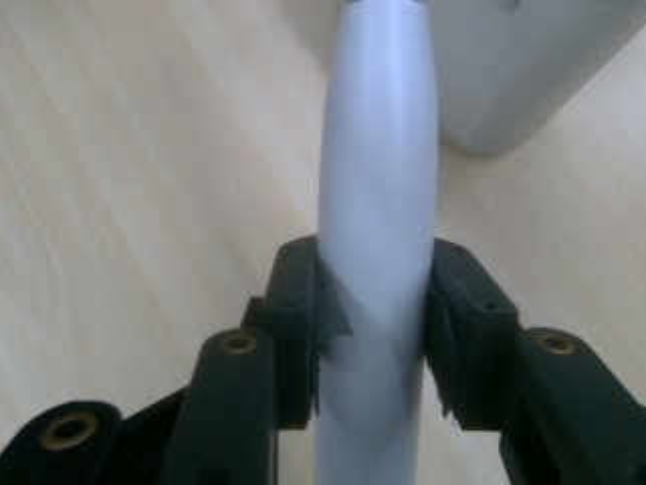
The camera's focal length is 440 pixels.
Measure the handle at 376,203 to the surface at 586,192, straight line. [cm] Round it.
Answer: About 20 cm, straight-line.
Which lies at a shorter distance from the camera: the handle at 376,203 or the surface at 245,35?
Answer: That would be the handle at 376,203.
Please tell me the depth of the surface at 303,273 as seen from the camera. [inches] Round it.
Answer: Its depth is about 3 in.
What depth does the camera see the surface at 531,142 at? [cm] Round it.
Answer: Approximately 24 cm.
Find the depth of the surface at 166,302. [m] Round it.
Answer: Roughly 0.21 m.
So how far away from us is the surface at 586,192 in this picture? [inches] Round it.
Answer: Its depth is about 9 in.
